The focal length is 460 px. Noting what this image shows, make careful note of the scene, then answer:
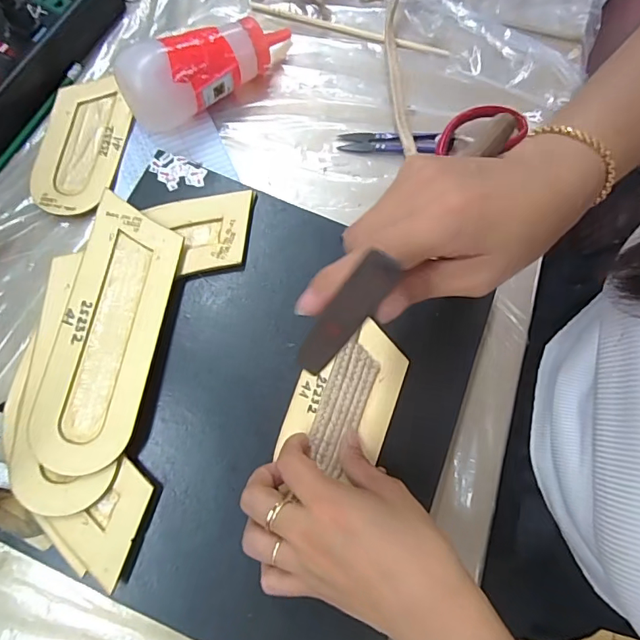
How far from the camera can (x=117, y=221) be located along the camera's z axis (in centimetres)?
34.8

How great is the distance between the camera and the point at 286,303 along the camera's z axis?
0.353 meters

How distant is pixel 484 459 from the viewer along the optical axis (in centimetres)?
34.9

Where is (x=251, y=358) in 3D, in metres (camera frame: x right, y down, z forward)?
(-0.051, 0.029, 0.343)

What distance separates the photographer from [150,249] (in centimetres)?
34.5

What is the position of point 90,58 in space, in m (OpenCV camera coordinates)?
(-0.214, -0.244, 0.431)

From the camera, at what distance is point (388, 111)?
0.419 meters

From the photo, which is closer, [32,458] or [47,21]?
[32,458]

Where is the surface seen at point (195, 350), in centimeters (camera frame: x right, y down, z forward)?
(-9.2, 2.3, 34.1)

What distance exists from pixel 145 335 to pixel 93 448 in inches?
3.22

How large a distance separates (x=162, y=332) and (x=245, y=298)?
66 mm

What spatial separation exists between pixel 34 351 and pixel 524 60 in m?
0.489

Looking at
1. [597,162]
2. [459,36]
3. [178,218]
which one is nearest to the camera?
[597,162]

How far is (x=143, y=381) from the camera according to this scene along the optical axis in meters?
0.323

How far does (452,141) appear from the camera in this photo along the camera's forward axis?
0.407 metres

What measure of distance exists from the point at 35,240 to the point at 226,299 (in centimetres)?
17.6

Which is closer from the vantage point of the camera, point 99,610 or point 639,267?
point 639,267

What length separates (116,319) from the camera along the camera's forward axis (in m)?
0.330

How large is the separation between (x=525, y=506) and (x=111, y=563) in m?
0.292

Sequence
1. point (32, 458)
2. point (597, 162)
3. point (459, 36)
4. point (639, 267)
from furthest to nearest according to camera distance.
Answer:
point (459, 36), point (32, 458), point (597, 162), point (639, 267)

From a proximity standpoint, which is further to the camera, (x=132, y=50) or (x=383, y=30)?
(x=383, y=30)

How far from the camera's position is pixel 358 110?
42.3cm

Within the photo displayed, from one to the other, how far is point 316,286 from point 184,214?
19.3cm
